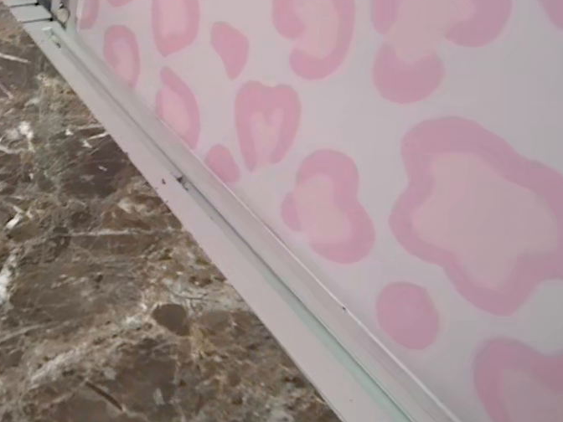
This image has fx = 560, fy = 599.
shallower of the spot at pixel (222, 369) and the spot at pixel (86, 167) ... the spot at pixel (222, 369)
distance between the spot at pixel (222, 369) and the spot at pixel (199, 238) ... 7.4 centimeters
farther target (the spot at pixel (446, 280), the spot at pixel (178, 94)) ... the spot at pixel (178, 94)
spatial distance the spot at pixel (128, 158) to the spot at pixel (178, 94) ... 11.9 centimeters
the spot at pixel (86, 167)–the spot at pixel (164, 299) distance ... 9.1 centimeters
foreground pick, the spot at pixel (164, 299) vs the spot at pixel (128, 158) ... the spot at pixel (164, 299)
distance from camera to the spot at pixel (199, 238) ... 30.8 centimeters
